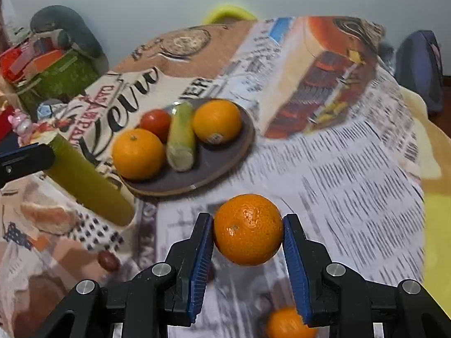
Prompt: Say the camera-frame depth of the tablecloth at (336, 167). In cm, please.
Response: Maybe 28 centimeters.

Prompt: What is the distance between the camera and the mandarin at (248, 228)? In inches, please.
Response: About 4 inches from the camera.

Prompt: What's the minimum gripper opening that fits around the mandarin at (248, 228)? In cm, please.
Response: I'd put it at 3 centimeters.

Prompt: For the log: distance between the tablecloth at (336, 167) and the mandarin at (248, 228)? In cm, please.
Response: Looks like 20 centimeters.

